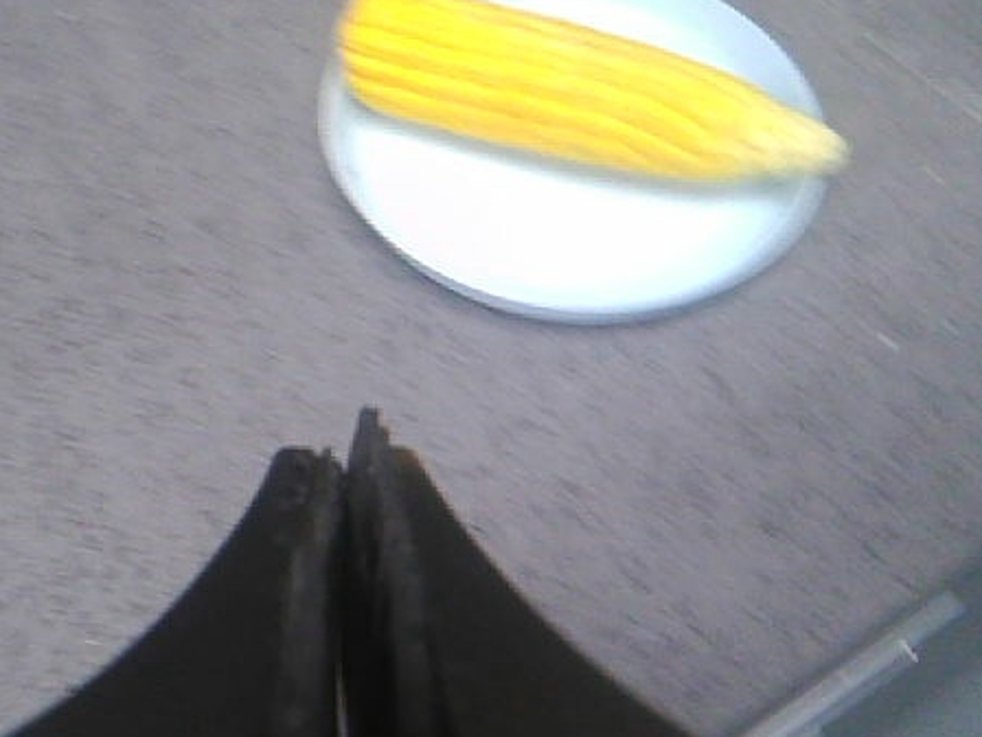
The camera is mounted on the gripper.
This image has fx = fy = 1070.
The longest side of the corn is approximately 18.6 cm.
The breadth of the corn is about 4.6 cm.
In camera coordinates, the corn has a depth of 39.4 cm.
